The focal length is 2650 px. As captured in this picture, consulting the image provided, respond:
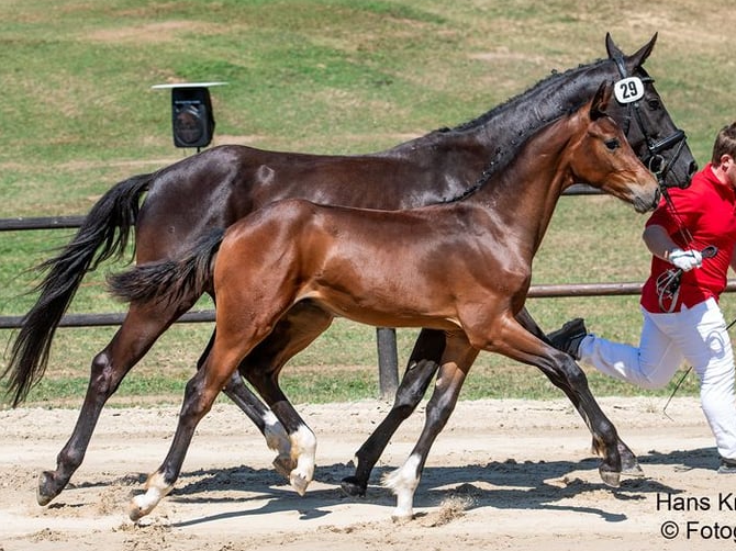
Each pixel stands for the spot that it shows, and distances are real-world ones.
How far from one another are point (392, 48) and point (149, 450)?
40257mm

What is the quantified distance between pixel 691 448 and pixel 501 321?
3551mm

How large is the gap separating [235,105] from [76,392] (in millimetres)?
28555

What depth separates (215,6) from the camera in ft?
192

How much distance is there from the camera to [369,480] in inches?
553

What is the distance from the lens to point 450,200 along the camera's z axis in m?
13.1

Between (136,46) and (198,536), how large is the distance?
41754 mm

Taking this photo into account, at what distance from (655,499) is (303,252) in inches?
86.8

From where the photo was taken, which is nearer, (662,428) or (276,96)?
(662,428)

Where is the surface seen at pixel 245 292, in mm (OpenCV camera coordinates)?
(-542, 75, 11738)

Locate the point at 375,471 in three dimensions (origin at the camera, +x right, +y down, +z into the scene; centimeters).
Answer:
(4, 107, 1441)

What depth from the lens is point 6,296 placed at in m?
27.4

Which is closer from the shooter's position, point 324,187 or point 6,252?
point 324,187

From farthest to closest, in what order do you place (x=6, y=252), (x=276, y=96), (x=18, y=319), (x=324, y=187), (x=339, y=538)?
(x=276, y=96)
(x=6, y=252)
(x=18, y=319)
(x=324, y=187)
(x=339, y=538)

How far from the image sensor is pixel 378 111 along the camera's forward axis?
4794 cm

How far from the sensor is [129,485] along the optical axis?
45.1 ft

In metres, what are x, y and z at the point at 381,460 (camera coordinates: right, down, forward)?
(0.08, 1.03, 14.81)

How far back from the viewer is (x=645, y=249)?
31.9m

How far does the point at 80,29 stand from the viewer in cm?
5617

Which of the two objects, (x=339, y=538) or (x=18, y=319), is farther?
(x=18, y=319)

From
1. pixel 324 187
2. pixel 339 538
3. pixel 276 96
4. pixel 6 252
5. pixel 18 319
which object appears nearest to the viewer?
pixel 339 538

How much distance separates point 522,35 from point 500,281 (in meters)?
45.8

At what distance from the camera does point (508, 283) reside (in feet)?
39.0
